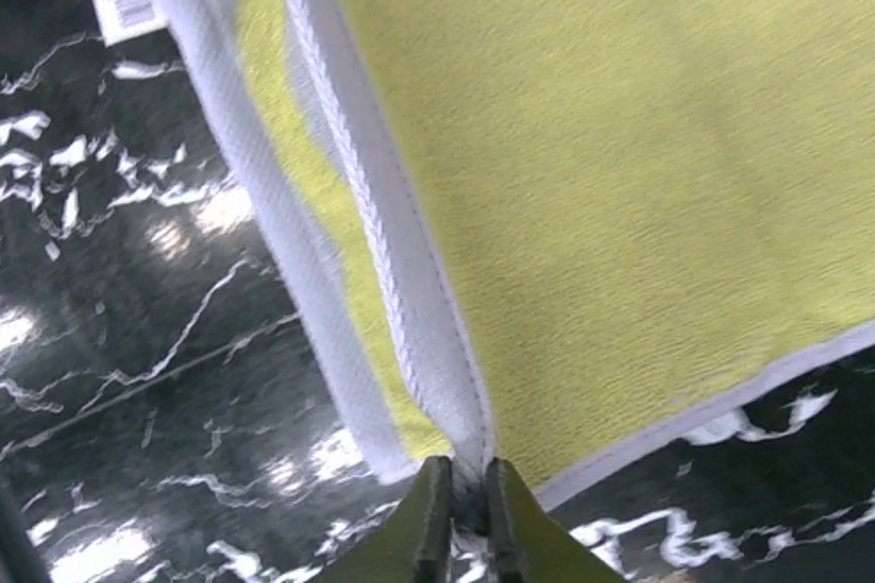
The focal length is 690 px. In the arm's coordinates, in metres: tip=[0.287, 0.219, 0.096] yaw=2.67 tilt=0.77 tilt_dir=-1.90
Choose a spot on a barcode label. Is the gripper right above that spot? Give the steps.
Barcode label: pixel (126, 9)
Going straight down, the gripper lands at: (469, 473)
Error right in the image ≈ -0.130 m
Error up in the image ≈ 0.138 m
Image right, in the arm's axes = (cos(yaw), sin(yaw)) = (cos(2.67), sin(2.67)) = (-0.891, 0.454)
Image up, in the arm's axes = (-sin(yaw), cos(yaw)) = (-0.454, -0.891)
Move = error right × image right + error up × image up = -0.130 × (-0.891, 0.454) + 0.138 × (-0.454, -0.891) = (0.053, -0.182) m
New position = tip + move = (0.287, 0.219) + (0.053, -0.182) = (0.340, 0.037) m
Distance to move = √(0.053² + (-0.182)²) = 0.190 m
Lined up (within 0.02 m)? 0.190 ≥ 0.02, so no
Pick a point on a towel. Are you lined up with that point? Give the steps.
Towel: pixel (614, 189)
Going straight down, the gripper lands at: (469, 473)
Error right in the image ≈ 0.034 m
Error up in the image ≈ 0.070 m
Image right, in the arm's axes = (cos(yaw), sin(yaw)) = (cos(2.67), sin(2.67)) = (-0.891, 0.454)
Image up, in the arm's axes = (-sin(yaw), cos(yaw)) = (-0.454, -0.891)
Move = error right × image right + error up × image up = 0.034 × (-0.891, 0.454) + 0.070 × (-0.454, -0.891) = (-0.062, -0.047) m
New position = tip + move = (0.287, 0.219) + (-0.062, -0.047) = (0.225, 0.172) m
Distance to move = √((-0.062)² + (-0.047)²) = 0.078 m
Lined up (within 0.02 m)? 0.078 ≥ 0.02, so no
